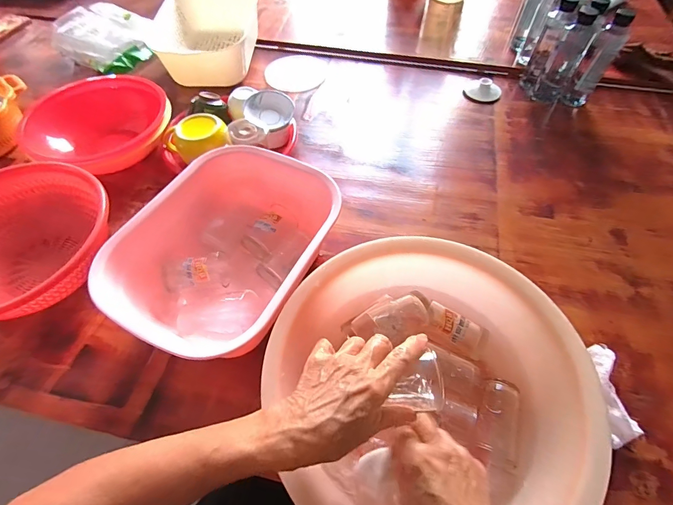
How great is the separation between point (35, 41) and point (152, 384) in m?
1.118

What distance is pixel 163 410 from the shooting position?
43.8 centimetres

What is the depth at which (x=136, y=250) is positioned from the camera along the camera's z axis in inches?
18.31

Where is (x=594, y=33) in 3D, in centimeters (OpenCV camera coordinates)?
(49.3, -41.9, 67.3)

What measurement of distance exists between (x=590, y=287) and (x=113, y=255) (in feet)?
2.204

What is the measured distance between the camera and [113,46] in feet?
2.755

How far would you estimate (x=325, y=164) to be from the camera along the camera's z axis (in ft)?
2.169

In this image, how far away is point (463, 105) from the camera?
77.3 cm

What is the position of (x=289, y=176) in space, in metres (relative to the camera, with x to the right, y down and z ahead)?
(-0.073, -0.119, 0.550)

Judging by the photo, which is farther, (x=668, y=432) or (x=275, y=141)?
(x=275, y=141)

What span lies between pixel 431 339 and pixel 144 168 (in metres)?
0.611

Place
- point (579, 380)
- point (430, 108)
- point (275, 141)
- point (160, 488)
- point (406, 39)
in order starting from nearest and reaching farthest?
1. point (160, 488)
2. point (579, 380)
3. point (275, 141)
4. point (430, 108)
5. point (406, 39)

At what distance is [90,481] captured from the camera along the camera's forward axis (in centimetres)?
24.3

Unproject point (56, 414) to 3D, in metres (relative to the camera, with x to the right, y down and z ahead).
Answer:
(-0.343, 0.199, 0.426)

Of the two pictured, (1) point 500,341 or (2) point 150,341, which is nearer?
(2) point 150,341

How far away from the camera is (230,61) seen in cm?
76.3

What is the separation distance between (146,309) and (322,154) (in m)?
0.405

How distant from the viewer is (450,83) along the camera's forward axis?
2.677 ft

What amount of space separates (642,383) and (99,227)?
739mm

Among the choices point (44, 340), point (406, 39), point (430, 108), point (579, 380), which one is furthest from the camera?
point (406, 39)

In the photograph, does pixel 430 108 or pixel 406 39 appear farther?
pixel 406 39

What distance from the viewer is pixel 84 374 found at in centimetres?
46.6

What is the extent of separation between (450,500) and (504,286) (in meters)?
0.240
